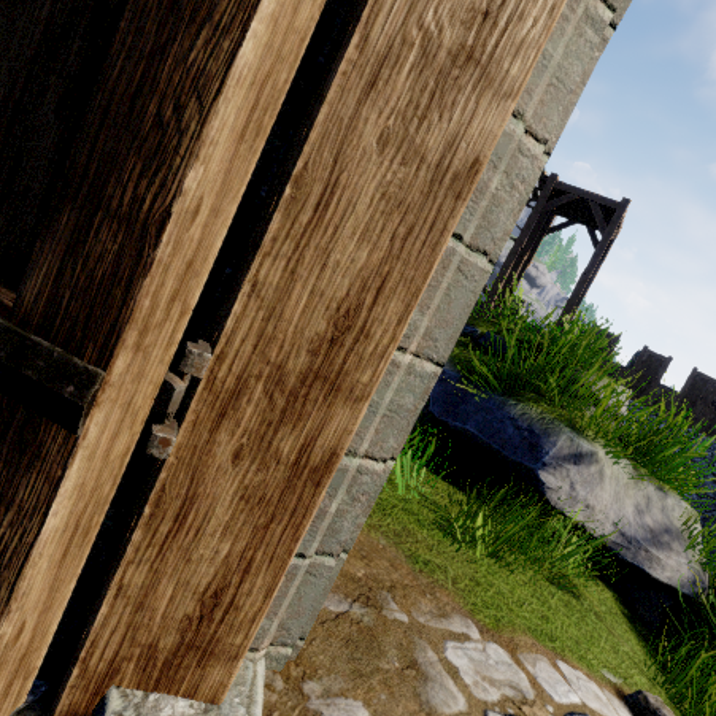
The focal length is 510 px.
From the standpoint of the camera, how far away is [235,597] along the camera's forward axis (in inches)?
53.5

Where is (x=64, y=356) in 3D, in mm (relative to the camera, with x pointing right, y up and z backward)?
(-510, 4, -896)

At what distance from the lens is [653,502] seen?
4.49 m

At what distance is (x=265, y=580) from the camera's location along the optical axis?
1372 millimetres

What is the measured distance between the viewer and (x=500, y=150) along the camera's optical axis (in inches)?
54.4

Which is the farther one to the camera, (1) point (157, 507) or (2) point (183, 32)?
(1) point (157, 507)

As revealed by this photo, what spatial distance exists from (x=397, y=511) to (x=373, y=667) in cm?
139

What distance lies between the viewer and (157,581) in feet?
4.19

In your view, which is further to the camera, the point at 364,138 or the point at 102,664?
the point at 102,664

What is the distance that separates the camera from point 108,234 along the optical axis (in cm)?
87

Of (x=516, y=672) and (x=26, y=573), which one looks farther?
(x=516, y=672)

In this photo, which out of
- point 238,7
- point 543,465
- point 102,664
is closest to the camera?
point 238,7

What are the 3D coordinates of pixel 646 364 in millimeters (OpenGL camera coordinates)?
(11549, -232, -20056)

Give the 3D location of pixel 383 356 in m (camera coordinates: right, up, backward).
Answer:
(0.06, 0.01, -1.27)

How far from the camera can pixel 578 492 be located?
4.13 meters

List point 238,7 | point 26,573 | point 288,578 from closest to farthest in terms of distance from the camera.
point 238,7 → point 26,573 → point 288,578

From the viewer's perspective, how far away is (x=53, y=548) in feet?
3.27

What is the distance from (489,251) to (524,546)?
2.63 metres

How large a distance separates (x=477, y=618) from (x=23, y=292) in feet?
8.07

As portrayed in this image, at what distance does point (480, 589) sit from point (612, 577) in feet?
7.05

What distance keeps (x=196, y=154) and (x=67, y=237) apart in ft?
0.89

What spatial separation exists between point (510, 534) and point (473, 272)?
2399 millimetres

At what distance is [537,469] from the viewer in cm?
409
